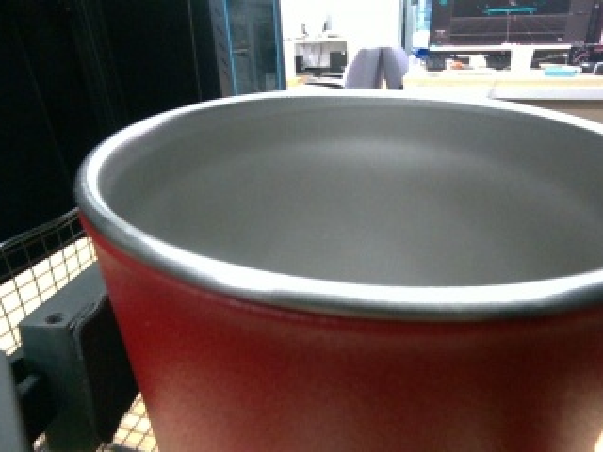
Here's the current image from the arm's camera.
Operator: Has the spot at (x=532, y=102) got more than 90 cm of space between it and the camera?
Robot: yes
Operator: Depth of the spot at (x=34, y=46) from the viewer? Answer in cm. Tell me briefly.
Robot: Measured from the camera, the spot at (x=34, y=46) is 124.1 cm away.
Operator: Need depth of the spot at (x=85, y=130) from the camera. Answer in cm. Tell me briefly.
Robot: In camera coordinates, the spot at (x=85, y=130) has a depth of 143.5 cm.
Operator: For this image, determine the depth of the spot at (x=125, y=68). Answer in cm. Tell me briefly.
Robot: The spot at (x=125, y=68) is at a depth of 140.7 cm.
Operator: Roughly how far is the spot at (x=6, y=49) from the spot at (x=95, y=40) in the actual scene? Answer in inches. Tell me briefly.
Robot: distance from the spot at (x=6, y=49) to the spot at (x=95, y=40) is roughly 9.7 in
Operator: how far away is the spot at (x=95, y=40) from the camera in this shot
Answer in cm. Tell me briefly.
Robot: The distance between the lens and the spot at (x=95, y=40) is 132.2 cm.
